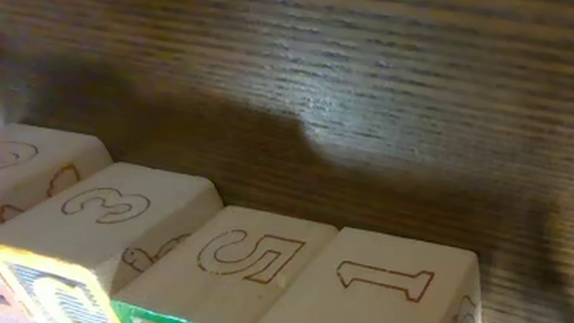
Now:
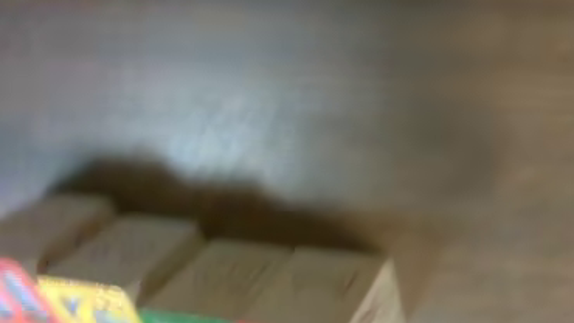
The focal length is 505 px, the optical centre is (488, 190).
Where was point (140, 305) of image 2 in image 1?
[114, 293]
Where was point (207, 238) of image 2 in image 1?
[222, 202]
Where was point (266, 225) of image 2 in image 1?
[301, 194]
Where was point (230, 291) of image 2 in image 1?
[244, 284]
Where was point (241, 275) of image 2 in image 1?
[261, 262]
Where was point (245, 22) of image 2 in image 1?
out of view
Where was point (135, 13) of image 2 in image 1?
out of view
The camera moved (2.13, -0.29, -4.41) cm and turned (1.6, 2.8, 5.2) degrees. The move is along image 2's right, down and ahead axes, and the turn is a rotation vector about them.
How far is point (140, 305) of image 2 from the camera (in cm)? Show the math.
Same point in image 1: (114, 293)
Lens distortion: too large to triangulate
Depth by eye ≈ 12.8 cm
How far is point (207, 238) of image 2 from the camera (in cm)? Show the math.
Same point in image 1: (222, 202)
Lens distortion: small
Corrected for the turn = (222, 202) rotated by (-1.6, -2.8, -5.2) degrees = (192, 243)
Parallax in x = 192 - 207 = -15 px
Pixels from centre = 192 - 488 = -296 px
Depth = (focal length · move right - pixels from centre · move ahead) / parallax = (505 · 2.13 - (-296) · (-4.41)) / (-15) = (1075.65 - 1305.36) / (-15) = -229.71 / (-15) = 15.3 cm
